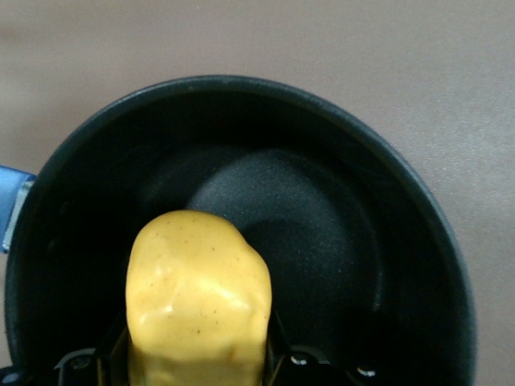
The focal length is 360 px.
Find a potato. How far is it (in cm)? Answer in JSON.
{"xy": [198, 312], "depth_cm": 12.0}
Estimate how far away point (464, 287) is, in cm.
10.2
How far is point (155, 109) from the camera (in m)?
0.133
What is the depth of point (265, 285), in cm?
13.1
